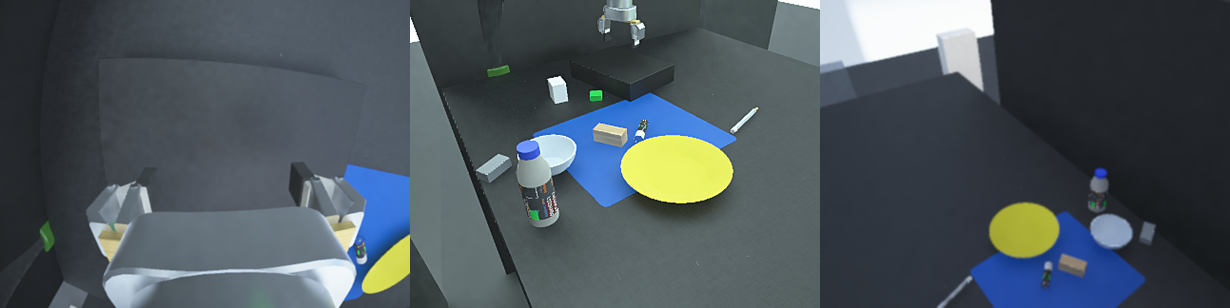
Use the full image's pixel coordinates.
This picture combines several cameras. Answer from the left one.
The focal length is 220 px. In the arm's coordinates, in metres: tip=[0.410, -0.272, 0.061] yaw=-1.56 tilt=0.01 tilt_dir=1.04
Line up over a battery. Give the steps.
Battery: pixel (360, 249)
Spot straight below the gripper: (224, 153)
Offset right in the image ≈ 0.210 m
Offset up in the image ≈ -0.194 m
Image right, in the arm's axes = (cos(yaw), sin(yaw)) = (cos(-1.56), sin(-1.56)) = (0.011, -1.000)
Image up, in the arm's axes = (-sin(yaw), cos(yaw)) = (1.000, 0.011)
Move = offset right × image right + offset up × image up = 0.210 × (0.011, -1.000) + (-0.194) × (1.000, 0.011) = (-0.192, -0.212) m
Goal = tip + move = (0.410, -0.272) + (-0.192, -0.212) = (0.218, -0.484) m
Distance to move = √((-0.192)² + (-0.212)²) = 0.286 m
Lined up to begin with (within 0.02 m)? 0.286 ≥ 0.02, so no
